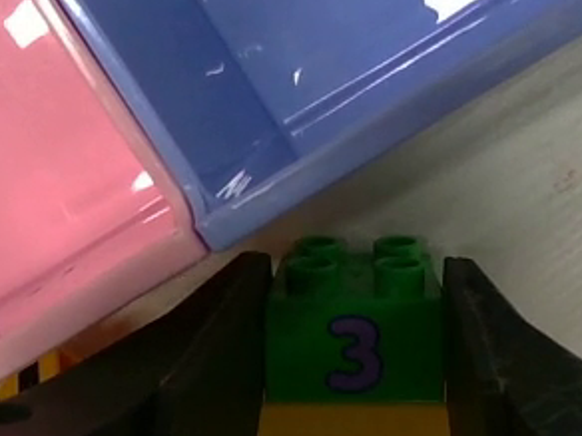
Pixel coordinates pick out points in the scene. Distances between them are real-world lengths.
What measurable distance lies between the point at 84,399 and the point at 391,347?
0.063 metres

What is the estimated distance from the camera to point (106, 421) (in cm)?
7.4

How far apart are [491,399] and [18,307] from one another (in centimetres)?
11.5

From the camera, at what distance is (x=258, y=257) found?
14.6 centimetres

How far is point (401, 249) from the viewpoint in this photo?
0.484 feet

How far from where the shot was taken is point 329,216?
16.6cm

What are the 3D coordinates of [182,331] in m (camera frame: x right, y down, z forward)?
(-0.014, 0.015, 0.106)

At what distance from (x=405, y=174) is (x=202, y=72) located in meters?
0.054

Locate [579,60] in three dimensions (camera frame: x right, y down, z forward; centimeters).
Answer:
(5.9, -3.2, 15.4)

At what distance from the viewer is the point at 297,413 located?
136 mm

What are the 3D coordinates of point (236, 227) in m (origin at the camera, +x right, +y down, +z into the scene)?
(-0.006, 0.001, 0.090)

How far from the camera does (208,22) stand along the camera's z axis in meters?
0.155

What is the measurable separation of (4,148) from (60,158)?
0.037ft

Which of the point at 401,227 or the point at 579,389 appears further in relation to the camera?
the point at 401,227

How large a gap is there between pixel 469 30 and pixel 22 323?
100mm

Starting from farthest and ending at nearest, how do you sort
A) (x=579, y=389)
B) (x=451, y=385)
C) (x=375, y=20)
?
(x=375, y=20), (x=451, y=385), (x=579, y=389)

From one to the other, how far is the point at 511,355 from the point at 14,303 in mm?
113

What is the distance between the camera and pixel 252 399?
0.426 ft

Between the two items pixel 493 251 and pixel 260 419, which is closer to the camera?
pixel 260 419

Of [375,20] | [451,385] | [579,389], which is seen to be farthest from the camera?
[375,20]

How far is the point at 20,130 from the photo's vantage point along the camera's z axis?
0.165 metres

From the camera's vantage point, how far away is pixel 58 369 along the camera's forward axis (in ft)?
0.542

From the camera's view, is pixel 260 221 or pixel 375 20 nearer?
pixel 260 221
